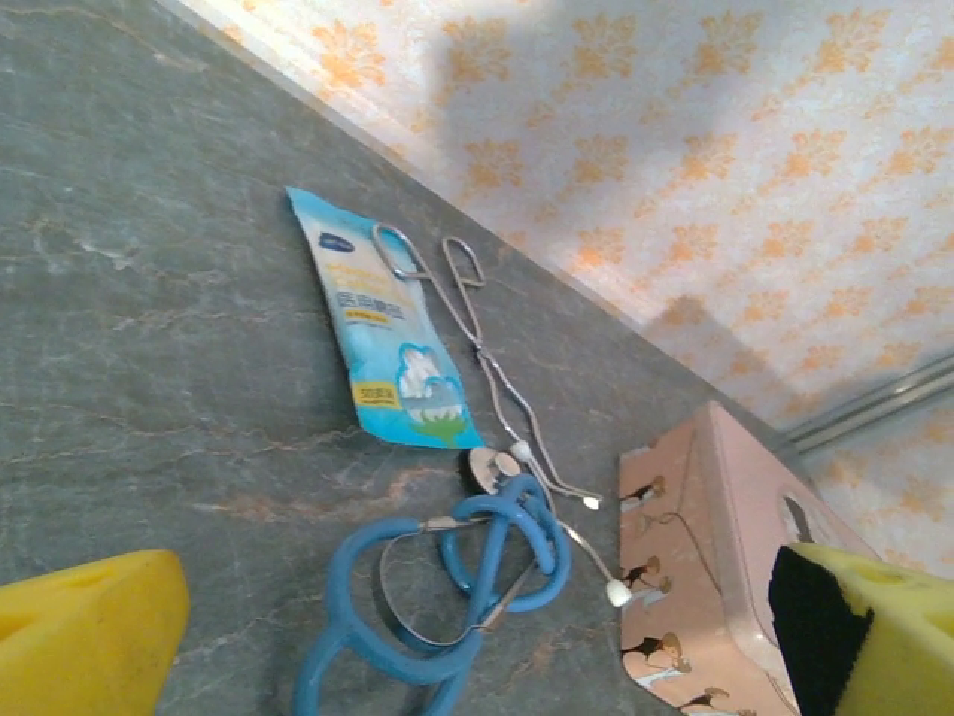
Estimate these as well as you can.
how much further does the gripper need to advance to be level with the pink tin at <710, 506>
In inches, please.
8.2
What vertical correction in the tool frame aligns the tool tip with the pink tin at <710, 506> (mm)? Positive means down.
+159
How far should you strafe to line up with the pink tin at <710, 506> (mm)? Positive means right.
+140
